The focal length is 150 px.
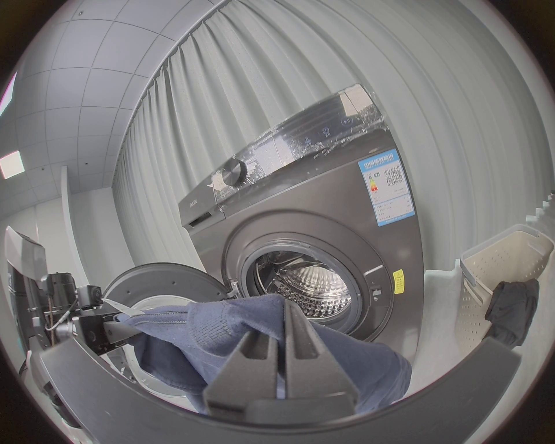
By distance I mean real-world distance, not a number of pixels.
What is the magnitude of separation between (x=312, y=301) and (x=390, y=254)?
0.453m

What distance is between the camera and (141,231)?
6.091 ft

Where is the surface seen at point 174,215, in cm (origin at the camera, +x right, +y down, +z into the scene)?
(-102.0, -6.7, 130.6)

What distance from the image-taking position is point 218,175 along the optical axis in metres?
0.341

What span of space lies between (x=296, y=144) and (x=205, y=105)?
118.1cm

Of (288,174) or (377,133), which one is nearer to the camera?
(377,133)

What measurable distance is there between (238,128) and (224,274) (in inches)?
36.81

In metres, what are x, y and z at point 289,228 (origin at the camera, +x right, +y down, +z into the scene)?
(0.025, 0.013, 0.306)

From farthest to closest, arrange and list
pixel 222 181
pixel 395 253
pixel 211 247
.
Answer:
pixel 211 247
pixel 222 181
pixel 395 253

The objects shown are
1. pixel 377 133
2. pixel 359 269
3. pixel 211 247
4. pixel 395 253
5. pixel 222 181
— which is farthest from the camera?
pixel 211 247

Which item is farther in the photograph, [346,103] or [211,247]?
[211,247]

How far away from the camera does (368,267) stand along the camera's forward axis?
0.254 metres

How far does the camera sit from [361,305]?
10.72 inches

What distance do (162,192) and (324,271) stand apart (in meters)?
1.664

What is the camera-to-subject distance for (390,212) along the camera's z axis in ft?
0.688

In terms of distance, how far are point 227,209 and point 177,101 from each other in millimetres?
1512

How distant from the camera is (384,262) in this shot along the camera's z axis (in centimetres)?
23.3

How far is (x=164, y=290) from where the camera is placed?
1.029ft

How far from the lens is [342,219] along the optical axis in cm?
24.9

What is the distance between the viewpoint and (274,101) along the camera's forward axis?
28.02 inches

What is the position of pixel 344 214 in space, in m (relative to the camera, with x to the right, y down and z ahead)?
(0.114, -0.013, 0.245)

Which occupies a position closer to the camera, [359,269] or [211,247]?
[359,269]

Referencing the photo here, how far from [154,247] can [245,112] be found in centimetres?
207.4
